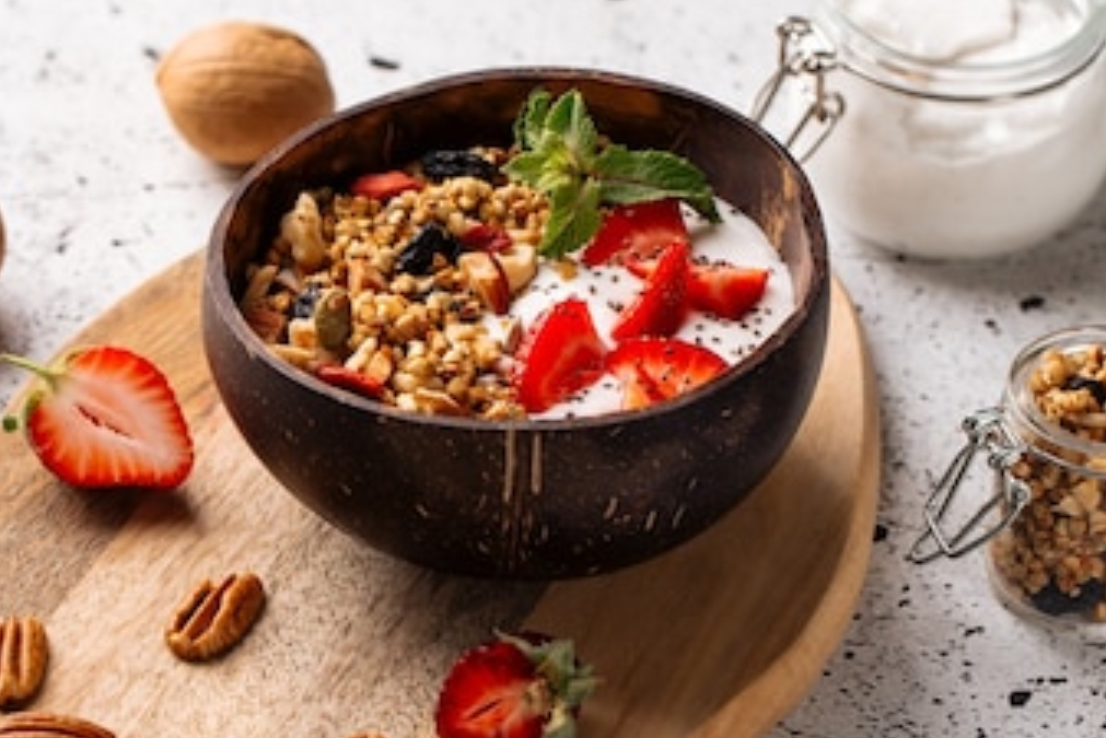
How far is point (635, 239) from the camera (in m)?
0.967
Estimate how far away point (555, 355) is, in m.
0.935
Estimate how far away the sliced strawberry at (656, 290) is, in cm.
94.4
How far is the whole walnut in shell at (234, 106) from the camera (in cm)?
107.7
